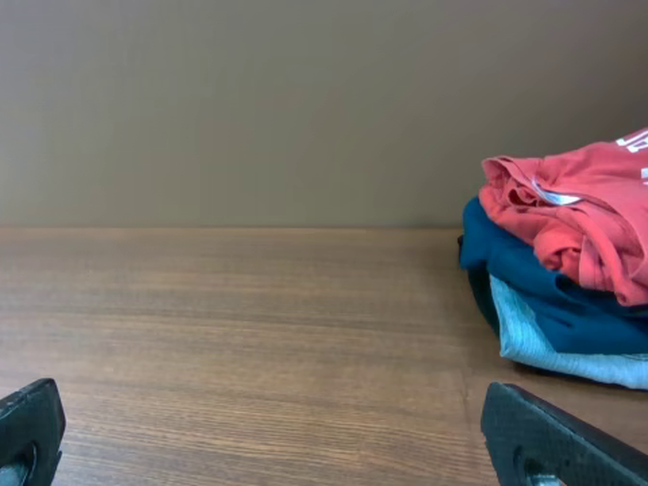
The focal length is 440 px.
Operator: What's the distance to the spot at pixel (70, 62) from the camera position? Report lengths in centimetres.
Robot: 55
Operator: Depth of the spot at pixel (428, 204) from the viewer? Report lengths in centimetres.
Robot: 61
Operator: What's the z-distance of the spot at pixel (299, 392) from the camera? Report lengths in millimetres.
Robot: 348
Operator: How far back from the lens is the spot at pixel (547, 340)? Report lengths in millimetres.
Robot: 346
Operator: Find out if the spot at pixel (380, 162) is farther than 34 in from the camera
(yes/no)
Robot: No.
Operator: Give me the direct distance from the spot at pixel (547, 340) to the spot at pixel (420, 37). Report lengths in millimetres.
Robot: 354
